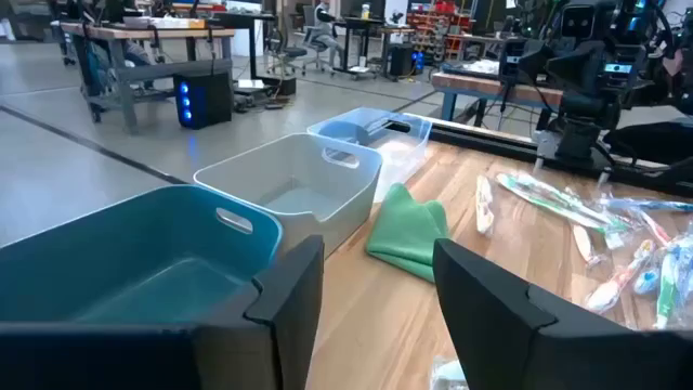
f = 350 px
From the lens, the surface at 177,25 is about 3.2 metres away.
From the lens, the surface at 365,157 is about 0.5 metres away.
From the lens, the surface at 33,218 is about 1.9 metres away.
